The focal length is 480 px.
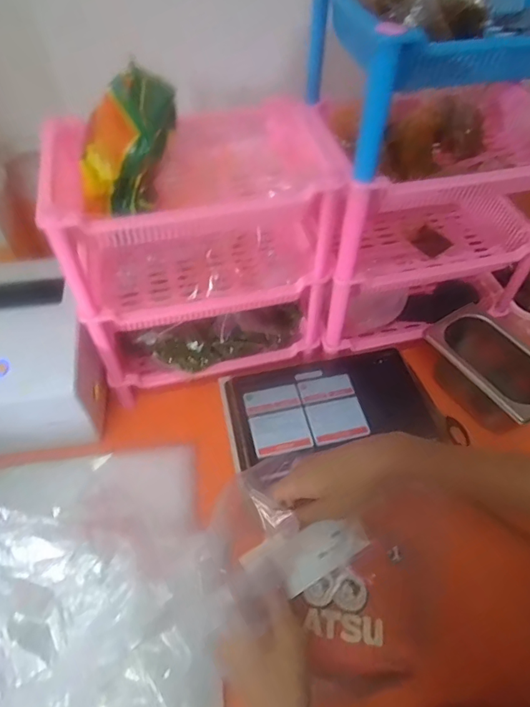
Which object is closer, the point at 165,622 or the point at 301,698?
the point at 301,698

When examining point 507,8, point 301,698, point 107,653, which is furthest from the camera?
point 507,8

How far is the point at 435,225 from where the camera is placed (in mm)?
737

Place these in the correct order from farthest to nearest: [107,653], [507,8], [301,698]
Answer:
[507,8], [107,653], [301,698]

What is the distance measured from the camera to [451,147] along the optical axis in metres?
0.61

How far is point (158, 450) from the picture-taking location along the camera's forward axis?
64.0cm

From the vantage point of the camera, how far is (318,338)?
0.69 meters

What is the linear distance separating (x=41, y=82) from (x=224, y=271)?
36.9 centimetres

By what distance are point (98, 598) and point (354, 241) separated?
0.45 metres

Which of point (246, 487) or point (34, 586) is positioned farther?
point (246, 487)

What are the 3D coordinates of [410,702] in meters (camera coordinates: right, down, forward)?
(0.151, 0.361, 0.517)

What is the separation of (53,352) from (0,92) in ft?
1.19

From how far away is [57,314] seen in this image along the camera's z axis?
0.60 meters

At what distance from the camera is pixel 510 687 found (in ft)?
1.63

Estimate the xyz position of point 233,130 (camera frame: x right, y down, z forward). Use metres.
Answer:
(-0.041, -0.286, 0.600)

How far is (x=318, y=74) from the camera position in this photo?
21.37 inches

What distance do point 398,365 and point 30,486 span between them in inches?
20.23

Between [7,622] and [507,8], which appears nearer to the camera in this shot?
[7,622]

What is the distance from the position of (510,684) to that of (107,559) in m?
0.42

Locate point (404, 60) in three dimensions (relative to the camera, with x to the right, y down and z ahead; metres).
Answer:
(0.116, -0.244, 0.387)

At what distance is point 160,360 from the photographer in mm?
681

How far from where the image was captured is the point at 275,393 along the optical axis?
0.67 m

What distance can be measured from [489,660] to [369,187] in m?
0.50
